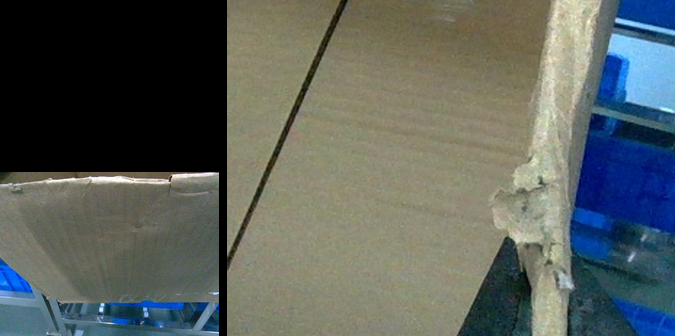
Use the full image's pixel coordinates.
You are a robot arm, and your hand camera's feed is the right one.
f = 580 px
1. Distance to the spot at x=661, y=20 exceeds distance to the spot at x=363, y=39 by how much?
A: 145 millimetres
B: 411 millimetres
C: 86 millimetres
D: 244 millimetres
B
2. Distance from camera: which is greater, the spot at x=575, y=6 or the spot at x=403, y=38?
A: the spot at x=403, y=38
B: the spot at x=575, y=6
A
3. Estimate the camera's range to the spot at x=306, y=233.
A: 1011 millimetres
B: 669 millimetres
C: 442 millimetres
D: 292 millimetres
D
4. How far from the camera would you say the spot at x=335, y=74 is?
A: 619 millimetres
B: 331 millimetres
B
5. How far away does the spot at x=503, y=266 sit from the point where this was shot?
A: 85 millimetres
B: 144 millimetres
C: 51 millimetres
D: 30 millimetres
A
